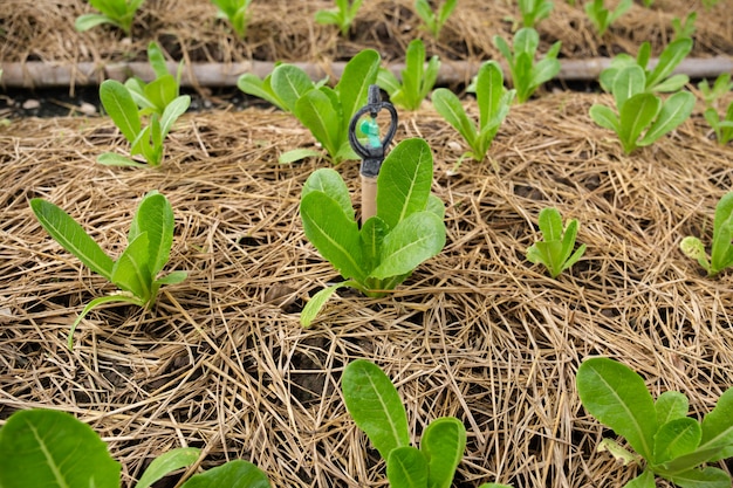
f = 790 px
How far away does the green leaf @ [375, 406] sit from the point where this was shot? 65.1cm
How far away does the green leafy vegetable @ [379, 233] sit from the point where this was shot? 74.8cm
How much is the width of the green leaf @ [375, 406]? 4.2cm
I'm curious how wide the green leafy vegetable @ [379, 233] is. 13.1cm
